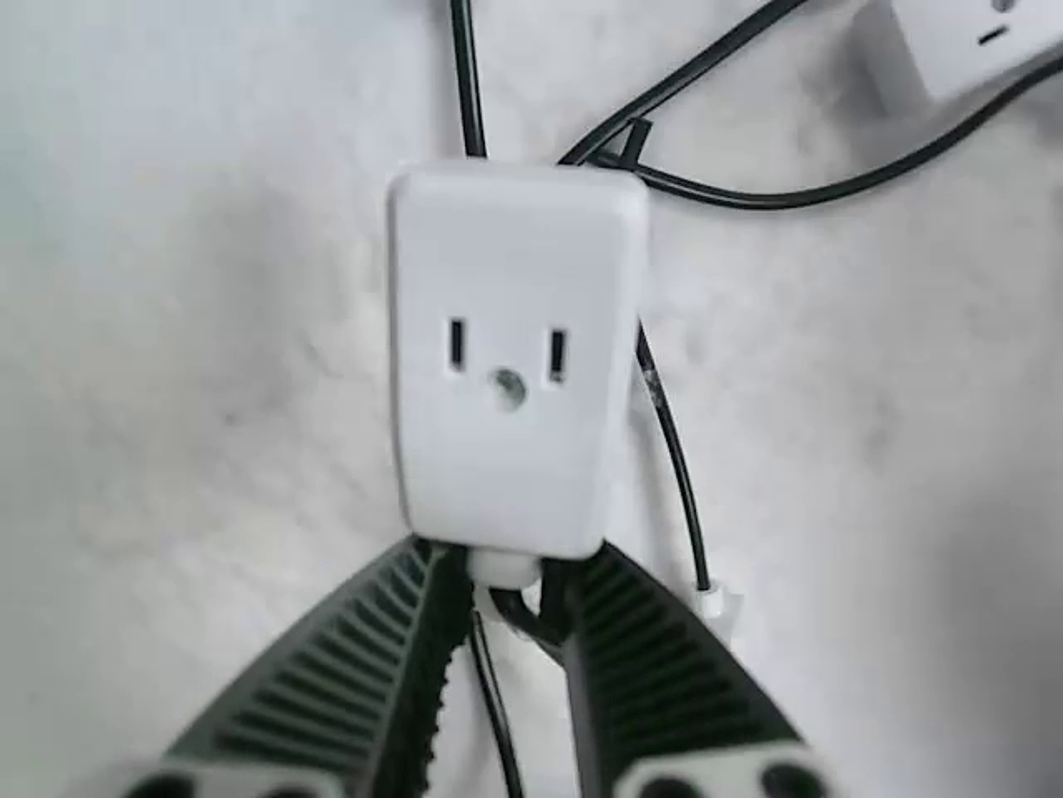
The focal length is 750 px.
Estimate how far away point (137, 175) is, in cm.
20.9
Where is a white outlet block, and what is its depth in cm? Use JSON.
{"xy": [932, 50], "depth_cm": 17.1}
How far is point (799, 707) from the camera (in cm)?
23.1
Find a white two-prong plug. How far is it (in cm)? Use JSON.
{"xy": [519, 261], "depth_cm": 9.1}
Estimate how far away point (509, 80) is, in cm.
19.7
